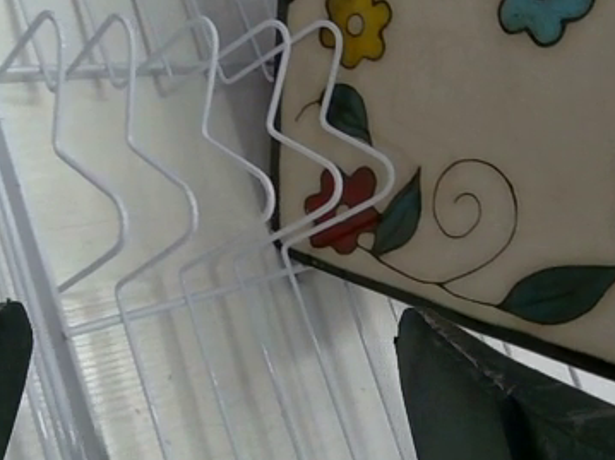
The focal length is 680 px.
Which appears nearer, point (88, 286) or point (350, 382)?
point (88, 286)

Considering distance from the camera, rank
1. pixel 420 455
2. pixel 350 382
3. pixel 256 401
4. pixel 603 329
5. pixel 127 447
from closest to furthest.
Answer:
pixel 420 455
pixel 603 329
pixel 127 447
pixel 256 401
pixel 350 382

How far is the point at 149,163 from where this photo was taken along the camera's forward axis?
300mm

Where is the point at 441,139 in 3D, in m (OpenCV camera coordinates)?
(0.051, -0.035, 0.269)

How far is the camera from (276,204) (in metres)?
0.332

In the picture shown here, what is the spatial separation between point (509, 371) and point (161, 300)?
206 mm

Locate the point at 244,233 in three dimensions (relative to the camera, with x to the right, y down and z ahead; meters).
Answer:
(-0.031, 0.002, 0.324)

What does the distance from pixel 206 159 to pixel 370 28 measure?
98 mm

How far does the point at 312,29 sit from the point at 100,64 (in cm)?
9.6

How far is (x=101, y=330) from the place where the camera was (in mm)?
266

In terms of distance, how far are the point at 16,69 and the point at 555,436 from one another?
25.7cm

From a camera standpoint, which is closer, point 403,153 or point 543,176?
point 543,176

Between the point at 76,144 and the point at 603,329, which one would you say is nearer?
the point at 603,329

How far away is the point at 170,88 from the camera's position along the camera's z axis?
0.321m

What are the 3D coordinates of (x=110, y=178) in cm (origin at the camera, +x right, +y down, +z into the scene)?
(-8.6, -2.2, 28.8)

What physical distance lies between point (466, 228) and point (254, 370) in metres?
0.116

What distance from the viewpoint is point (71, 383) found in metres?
0.248

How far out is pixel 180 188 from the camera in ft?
1.007

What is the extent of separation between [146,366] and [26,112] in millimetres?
118

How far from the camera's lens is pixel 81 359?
0.257 m

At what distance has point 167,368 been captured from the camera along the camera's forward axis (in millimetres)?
281

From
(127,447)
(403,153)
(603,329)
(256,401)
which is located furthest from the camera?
(256,401)

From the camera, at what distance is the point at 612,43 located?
223 millimetres
